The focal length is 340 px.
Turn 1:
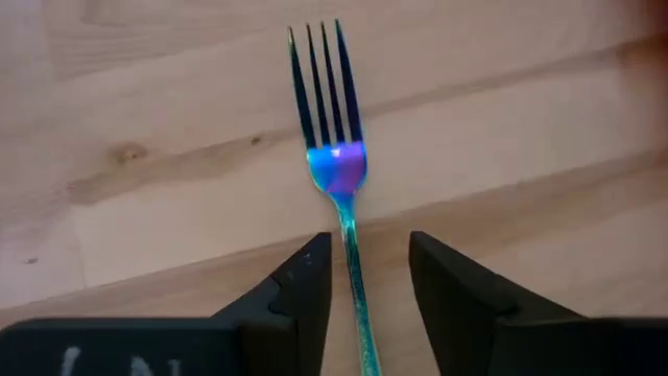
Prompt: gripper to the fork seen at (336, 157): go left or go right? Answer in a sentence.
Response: To bring the tool in line with the fork seen at (336, 157), nudge it left.

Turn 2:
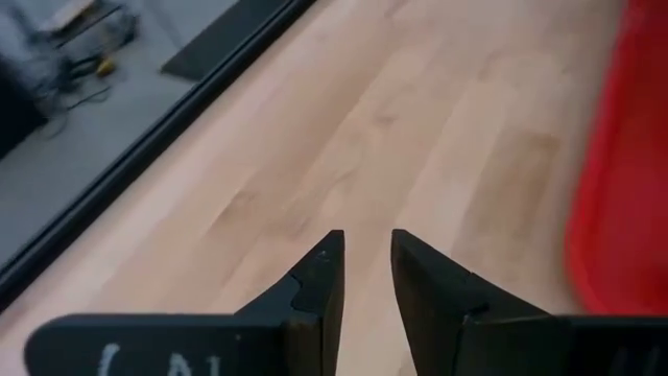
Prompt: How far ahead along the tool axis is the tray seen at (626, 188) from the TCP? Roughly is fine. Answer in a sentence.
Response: Only counting the approach direction, the tray seen at (626, 188) is forward of the fingertip plane by 144 mm.

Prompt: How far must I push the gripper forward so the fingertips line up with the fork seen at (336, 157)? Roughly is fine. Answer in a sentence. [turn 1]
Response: The forward distance from the fingertips along the tool axis to the fork seen at (336, 157) is 44 mm.

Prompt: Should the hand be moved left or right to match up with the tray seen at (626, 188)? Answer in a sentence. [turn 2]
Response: Compared with the jaws, the tray seen at (626, 188) is off to the right.

